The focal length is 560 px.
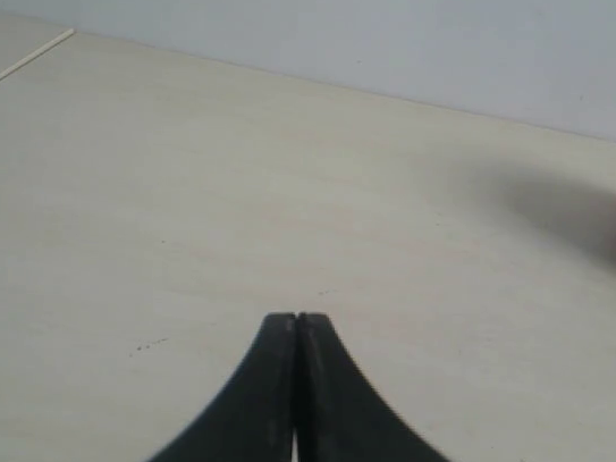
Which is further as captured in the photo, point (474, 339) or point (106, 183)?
point (106, 183)

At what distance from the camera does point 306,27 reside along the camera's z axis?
24.99 inches

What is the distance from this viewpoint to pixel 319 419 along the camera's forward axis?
0.260 ft

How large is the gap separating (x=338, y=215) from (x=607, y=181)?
0.314 metres

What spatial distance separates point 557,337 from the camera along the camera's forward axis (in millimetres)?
392

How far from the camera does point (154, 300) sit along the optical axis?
0.358m

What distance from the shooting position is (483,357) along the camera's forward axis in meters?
0.367

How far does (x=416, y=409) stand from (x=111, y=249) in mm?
226

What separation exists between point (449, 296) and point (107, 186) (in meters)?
0.277

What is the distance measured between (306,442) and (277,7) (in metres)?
0.607

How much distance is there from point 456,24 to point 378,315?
0.387 meters

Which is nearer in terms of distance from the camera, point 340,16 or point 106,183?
point 106,183

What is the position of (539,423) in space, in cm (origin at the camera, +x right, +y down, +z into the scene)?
(13.3, 11.1, 33.4)

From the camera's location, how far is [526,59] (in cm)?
63.2

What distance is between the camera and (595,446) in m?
0.328

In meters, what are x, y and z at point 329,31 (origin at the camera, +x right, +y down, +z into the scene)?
(0.025, -0.230, 0.635)

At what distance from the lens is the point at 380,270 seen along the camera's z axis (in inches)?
16.41

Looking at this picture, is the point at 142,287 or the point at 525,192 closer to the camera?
the point at 142,287

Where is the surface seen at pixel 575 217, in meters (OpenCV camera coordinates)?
(0.245, -0.013, 0.521)

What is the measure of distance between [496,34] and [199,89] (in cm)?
33.4

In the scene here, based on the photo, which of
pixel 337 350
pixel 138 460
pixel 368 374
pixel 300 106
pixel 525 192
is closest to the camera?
pixel 337 350

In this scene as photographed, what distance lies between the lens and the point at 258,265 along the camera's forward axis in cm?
40.0

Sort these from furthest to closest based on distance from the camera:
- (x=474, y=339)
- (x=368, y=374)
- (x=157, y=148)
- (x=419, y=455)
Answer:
(x=157, y=148), (x=474, y=339), (x=368, y=374), (x=419, y=455)
